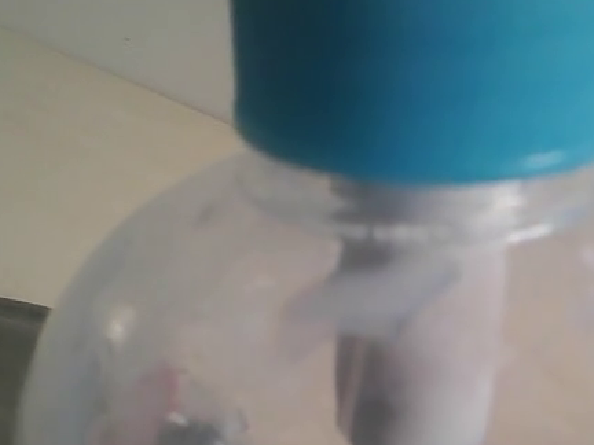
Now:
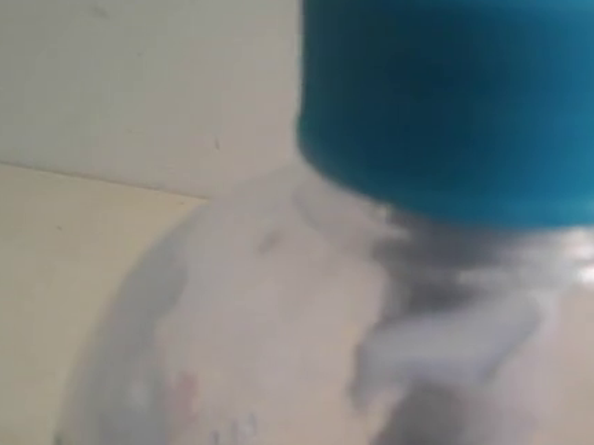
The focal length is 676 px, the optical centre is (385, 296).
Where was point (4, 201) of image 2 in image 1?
[197, 144]
